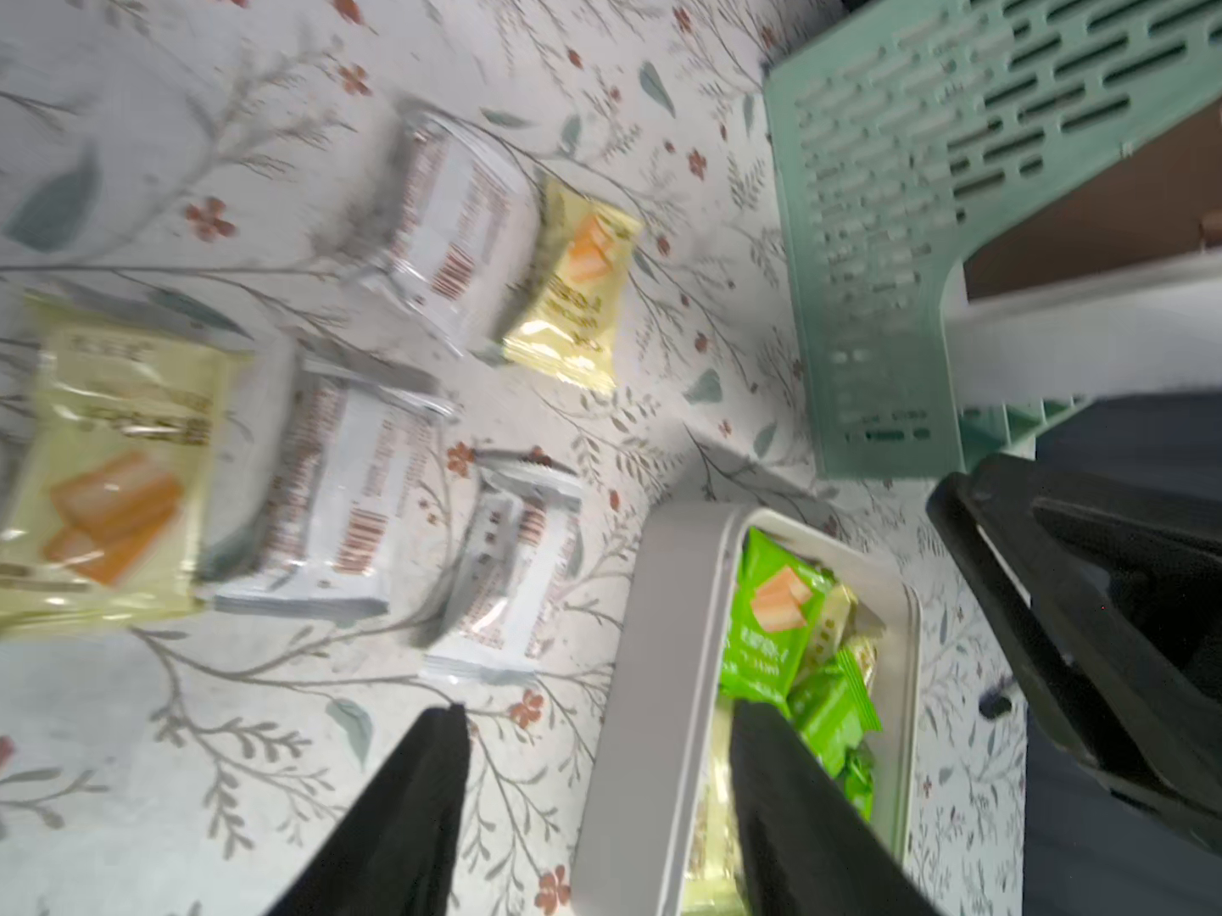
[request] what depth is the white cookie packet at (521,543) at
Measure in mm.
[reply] approximately 221 millimeters
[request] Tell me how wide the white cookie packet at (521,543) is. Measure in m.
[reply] approximately 0.04 meters
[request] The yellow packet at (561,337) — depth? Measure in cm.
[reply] approximately 25 centimeters
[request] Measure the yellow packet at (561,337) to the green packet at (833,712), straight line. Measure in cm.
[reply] approximately 23 centimeters
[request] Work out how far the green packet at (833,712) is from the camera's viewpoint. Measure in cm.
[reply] approximately 30 centimeters
